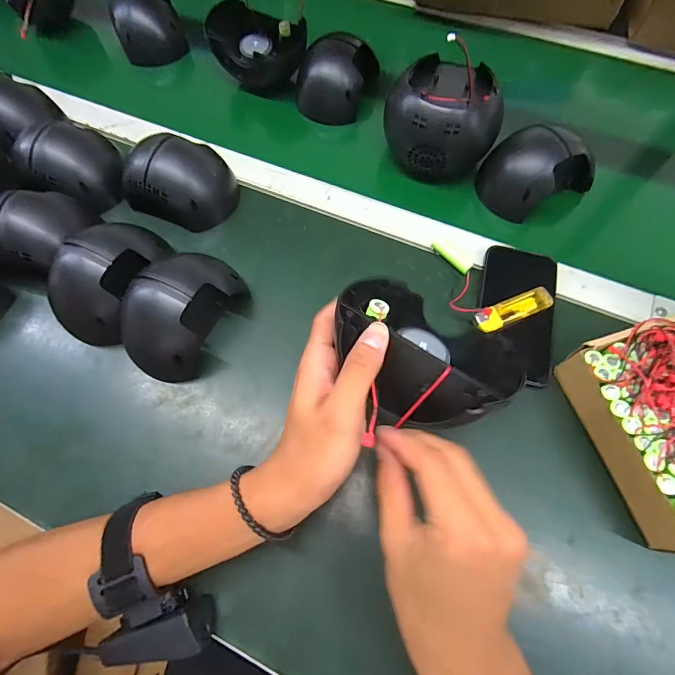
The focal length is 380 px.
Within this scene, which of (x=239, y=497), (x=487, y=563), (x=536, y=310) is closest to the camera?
(x=487, y=563)

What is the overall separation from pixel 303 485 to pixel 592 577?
0.246 metres

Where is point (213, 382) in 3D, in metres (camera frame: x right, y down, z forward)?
(-0.118, 0.043, 0.368)

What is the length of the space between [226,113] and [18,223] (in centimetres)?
35.3

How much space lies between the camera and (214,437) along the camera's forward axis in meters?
0.346

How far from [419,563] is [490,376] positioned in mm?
136

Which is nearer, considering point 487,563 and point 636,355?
point 487,563

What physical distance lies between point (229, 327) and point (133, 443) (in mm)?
137

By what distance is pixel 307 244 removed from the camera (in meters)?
0.432

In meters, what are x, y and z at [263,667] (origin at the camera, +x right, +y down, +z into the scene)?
(-0.053, 0.239, 0.279)

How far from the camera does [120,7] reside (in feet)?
1.762

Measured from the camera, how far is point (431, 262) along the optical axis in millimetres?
416

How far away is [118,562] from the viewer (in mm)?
247

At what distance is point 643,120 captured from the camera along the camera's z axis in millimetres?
653

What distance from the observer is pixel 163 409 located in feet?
1.173

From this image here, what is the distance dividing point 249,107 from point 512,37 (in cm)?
46.7

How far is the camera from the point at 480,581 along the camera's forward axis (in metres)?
0.190

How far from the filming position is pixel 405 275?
0.411 m

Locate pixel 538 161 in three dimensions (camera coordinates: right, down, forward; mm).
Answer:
(218, -190, 416)

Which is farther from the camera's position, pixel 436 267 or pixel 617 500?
pixel 436 267

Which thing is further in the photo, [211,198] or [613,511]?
[211,198]

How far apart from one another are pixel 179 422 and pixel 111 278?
14.5 centimetres

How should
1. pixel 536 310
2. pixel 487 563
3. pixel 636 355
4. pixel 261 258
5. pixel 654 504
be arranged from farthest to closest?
1. pixel 261 258
2. pixel 536 310
3. pixel 636 355
4. pixel 654 504
5. pixel 487 563
